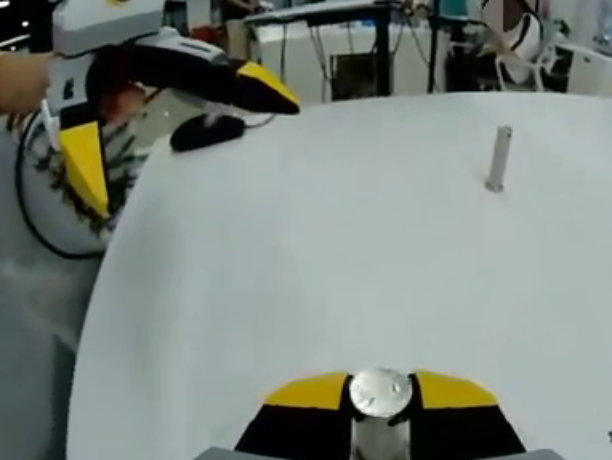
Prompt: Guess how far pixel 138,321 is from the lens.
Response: ~8.2 in

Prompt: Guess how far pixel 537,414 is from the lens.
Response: ~4.8 in

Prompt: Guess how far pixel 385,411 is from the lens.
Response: ~3.5 in

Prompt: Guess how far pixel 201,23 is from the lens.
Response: ~182.5 in

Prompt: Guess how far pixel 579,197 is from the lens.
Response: ~10.3 in

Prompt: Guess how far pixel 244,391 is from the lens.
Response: ~6.4 in

